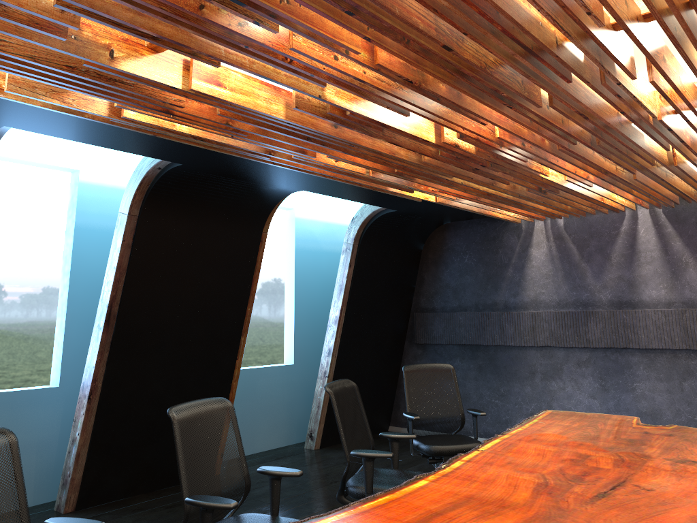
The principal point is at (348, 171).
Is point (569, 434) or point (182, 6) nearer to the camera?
point (182, 6)

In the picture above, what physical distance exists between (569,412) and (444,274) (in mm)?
3540

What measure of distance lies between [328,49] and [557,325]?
6.08 metres

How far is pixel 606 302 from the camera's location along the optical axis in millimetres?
7395

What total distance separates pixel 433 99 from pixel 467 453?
7.65 ft

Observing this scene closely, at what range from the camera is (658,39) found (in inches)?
122

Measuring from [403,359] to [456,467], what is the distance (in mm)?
5678

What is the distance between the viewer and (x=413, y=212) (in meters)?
7.99

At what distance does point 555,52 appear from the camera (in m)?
2.85

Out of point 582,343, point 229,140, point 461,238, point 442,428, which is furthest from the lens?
point 461,238

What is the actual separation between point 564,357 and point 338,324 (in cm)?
293

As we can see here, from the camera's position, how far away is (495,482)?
3.23 m

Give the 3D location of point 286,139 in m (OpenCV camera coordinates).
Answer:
(-0.44, -0.23, 4.24)

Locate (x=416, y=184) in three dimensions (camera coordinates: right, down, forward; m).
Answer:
(0.66, 0.12, 5.86)

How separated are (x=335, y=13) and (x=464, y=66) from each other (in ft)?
2.78

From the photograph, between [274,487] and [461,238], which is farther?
[461,238]

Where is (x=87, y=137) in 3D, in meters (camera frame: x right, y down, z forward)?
(-1.96, -0.26, 4.49)

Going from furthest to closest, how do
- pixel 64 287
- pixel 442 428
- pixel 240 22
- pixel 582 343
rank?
1. pixel 582 343
2. pixel 64 287
3. pixel 442 428
4. pixel 240 22

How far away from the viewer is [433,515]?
2.71 meters

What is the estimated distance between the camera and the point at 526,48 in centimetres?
280

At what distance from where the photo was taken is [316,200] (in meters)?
9.37

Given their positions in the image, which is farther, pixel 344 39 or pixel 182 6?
pixel 344 39

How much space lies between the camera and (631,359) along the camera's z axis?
7.11 m
